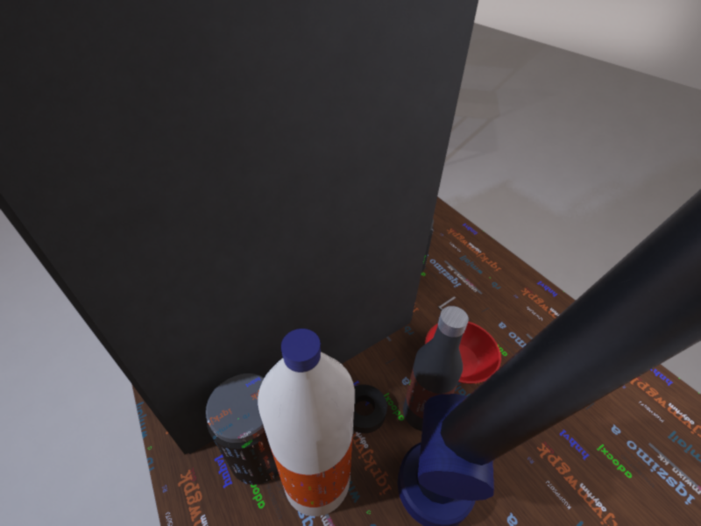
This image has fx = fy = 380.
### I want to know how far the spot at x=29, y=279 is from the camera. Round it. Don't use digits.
One hundred sixty-four centimetres

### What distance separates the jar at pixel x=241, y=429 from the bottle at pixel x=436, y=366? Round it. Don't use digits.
Twenty-three centimetres

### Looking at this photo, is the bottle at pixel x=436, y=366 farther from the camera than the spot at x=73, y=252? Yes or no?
Yes

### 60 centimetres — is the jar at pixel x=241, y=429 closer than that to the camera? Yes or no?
Yes

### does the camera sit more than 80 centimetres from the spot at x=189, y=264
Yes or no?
No

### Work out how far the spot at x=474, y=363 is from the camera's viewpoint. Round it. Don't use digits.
Sixty-four centimetres

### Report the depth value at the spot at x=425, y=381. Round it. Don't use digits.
Forty-seven centimetres

